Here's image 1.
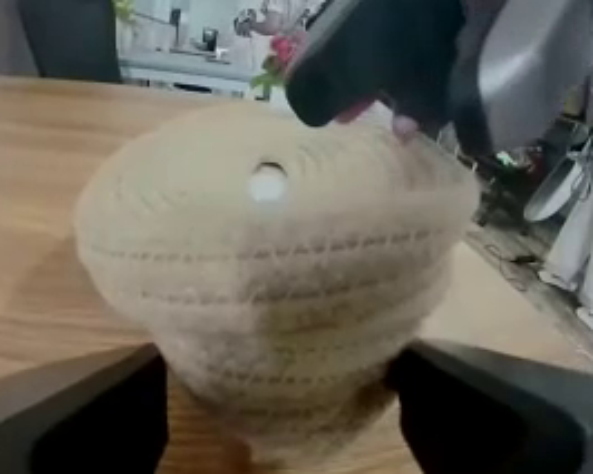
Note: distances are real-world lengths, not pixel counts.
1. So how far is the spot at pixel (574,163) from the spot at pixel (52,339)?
226 cm
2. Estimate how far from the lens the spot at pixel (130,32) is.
140 cm
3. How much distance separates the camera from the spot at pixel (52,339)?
13 cm
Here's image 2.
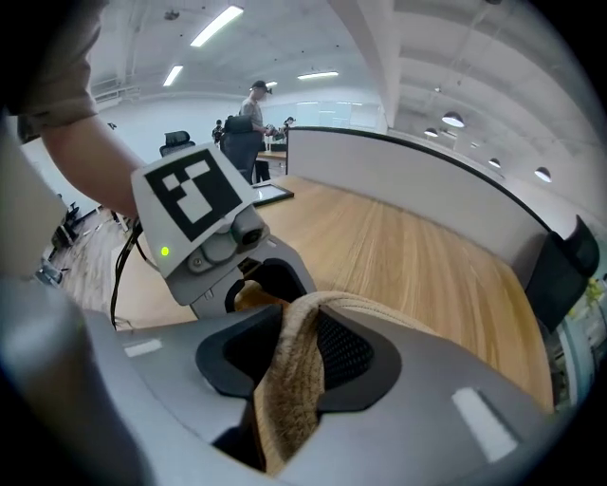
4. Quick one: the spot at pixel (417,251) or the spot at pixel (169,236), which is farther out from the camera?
the spot at pixel (417,251)
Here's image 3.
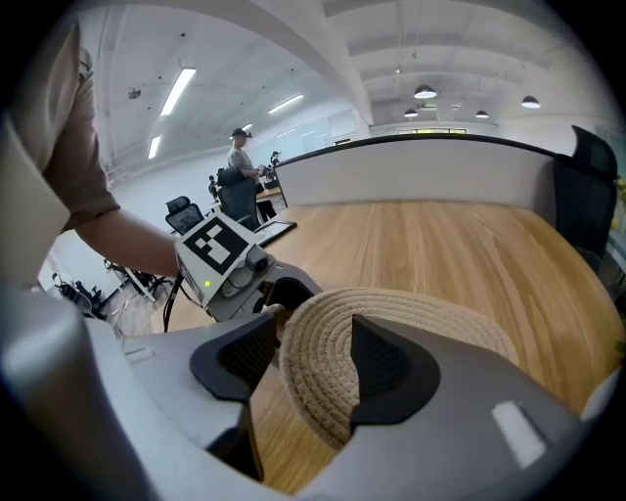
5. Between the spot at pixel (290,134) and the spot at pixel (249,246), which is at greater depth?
the spot at pixel (290,134)
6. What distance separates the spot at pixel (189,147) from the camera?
379 cm
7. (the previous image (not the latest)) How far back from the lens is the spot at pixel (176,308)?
18 cm
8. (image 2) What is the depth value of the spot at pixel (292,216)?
40 cm
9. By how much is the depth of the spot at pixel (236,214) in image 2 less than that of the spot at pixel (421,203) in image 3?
37 cm
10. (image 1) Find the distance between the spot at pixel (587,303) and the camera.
155 cm
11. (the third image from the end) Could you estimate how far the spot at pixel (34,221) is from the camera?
19 cm
